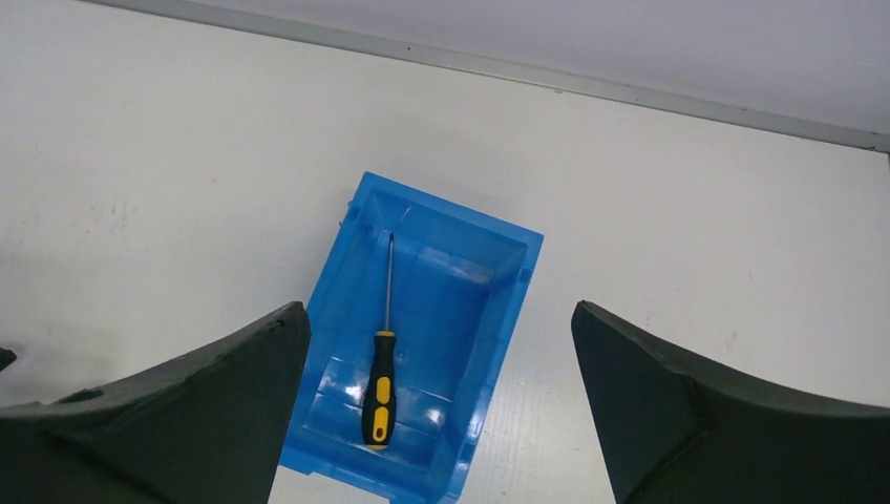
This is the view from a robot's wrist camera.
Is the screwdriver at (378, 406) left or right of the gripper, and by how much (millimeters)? left: 58
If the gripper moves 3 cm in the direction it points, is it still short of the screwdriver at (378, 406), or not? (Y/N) Y
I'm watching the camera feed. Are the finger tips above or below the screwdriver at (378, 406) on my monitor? above
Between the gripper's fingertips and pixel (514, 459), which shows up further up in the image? the gripper's fingertips
